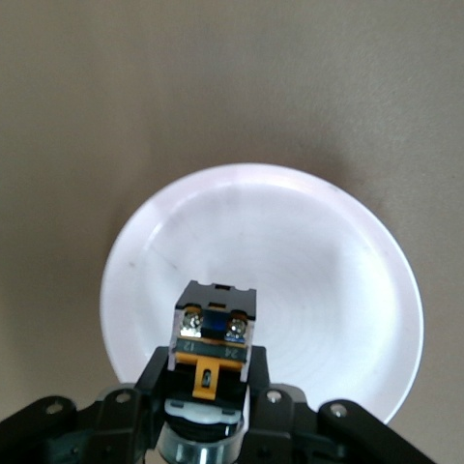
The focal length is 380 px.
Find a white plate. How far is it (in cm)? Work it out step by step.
Position in the image: (275, 231)
Edges: (108, 259), (421, 307)
Apparent size = √((421 − 108)² + (307 − 259)²) = 317 px
Physical size ≈ 18.3 cm
Depth = focal length × physical size ÷ apparent size = 380 × 18.3 ÷ 317 = 21.9 cm
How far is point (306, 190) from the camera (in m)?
0.205
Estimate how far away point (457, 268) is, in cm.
20.8
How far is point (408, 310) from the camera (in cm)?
20.9
